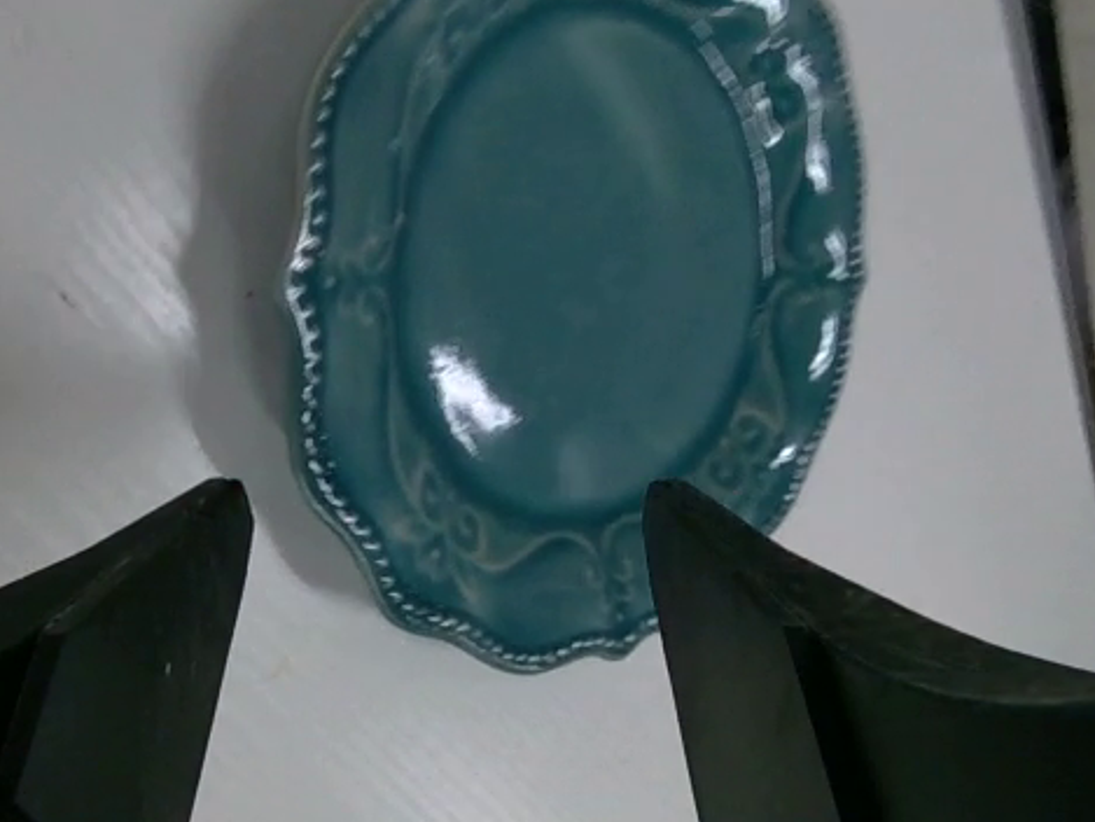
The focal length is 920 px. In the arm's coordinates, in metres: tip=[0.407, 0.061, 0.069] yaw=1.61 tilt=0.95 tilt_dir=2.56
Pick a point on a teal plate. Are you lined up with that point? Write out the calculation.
Teal plate: at (573, 283)
Where the gripper would land, going straight down: (322, 453)
Error right in the image ~ 0.078 m
Error up in the image ~ 0.031 m
Image right, in the arm's axes = (cos(yaw), sin(yaw)) = (cos(1.61), sin(1.61)) = (-0.039, 0.999)
Image up, in the arm's axes = (-sin(yaw), cos(yaw)) = (-0.999, -0.039)
Move = error right * image right + error up * image up = 0.078 * (-0.039, 0.999) + 0.031 * (-0.999, -0.039) = (-0.034, 0.077) m
Target = tip + move = (0.407, 0.061) + (-0.034, 0.077) = (0.373, 0.138) m
Distance to move = sqrt((-0.034)**2 + 0.077**2) = 0.084 m
Lined up (within 0.02 m)? 0.084 >= 0.02, so no
